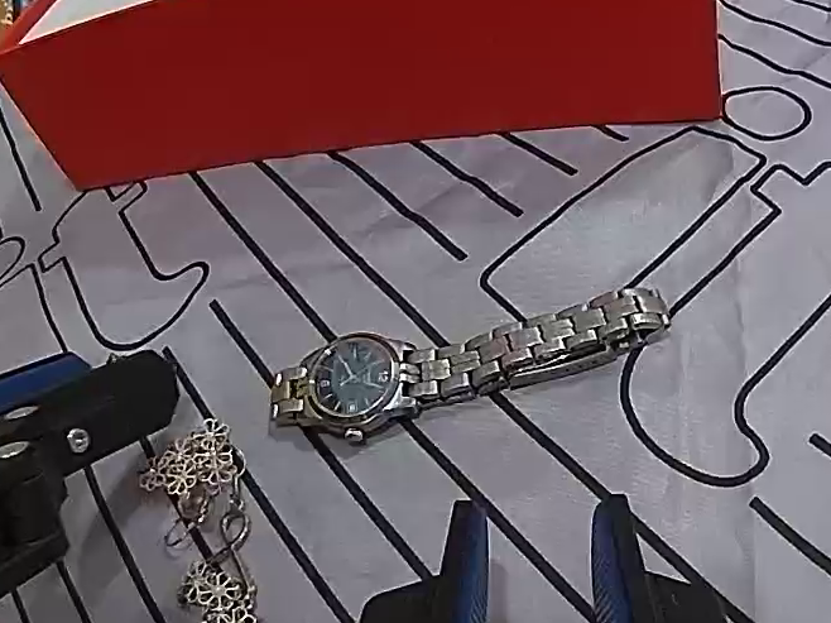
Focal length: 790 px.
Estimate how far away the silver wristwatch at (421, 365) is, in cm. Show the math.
Actual span ≈ 9.2 cm
Edge pixels: (271, 414), (655, 291)
Apparent span = sqrt((655 - 271)^2 + (414 - 291)^2) = 403 px
Depth = focal length * actual span / apparent span = 790 * 9.2 / 403 = 18.0 cm
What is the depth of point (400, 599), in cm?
9.6
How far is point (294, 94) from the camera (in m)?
0.209
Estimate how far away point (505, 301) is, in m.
0.183
